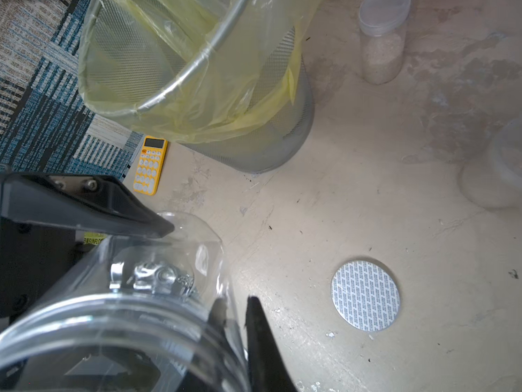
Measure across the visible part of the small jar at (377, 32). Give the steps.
Actual span ≈ 6.0 cm
Endpoints: (361, 30), (404, 36)
Span in pixels = √((404 − 361)² + (36 − 30)²) = 43 px
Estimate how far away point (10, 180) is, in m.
0.124
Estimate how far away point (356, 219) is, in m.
0.355
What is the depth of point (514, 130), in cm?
20.8
